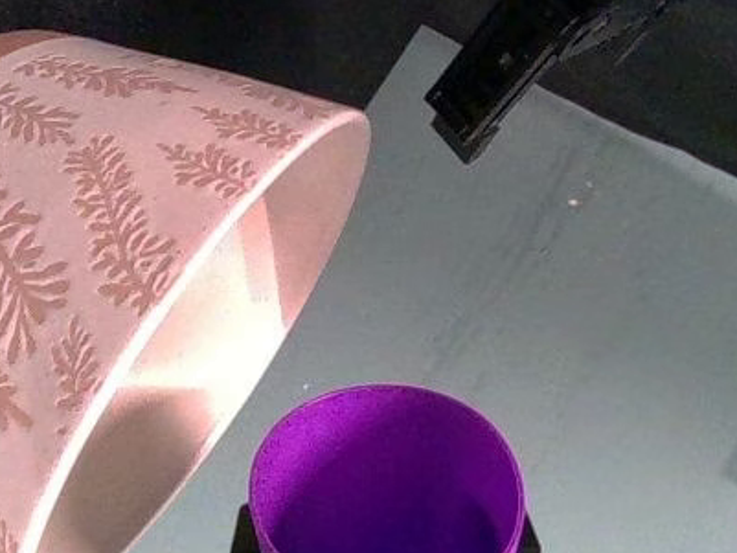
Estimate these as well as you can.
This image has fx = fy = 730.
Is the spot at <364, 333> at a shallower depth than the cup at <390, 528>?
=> No.
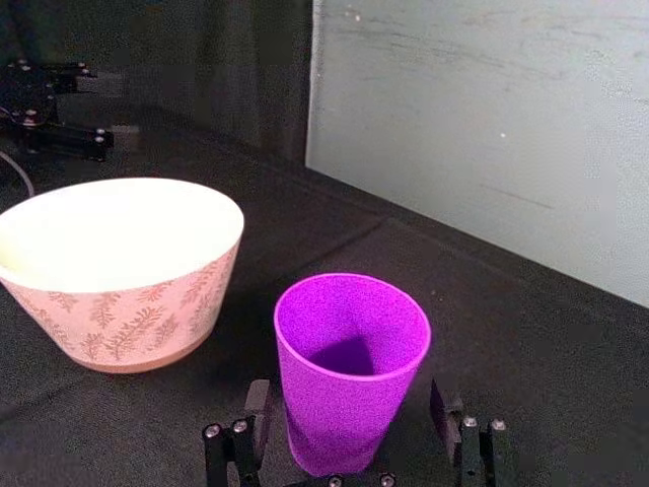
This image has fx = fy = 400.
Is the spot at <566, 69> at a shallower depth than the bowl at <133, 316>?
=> No.
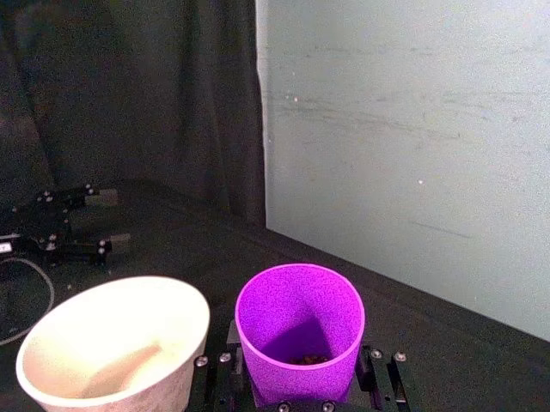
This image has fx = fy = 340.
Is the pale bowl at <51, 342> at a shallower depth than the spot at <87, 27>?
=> Yes.
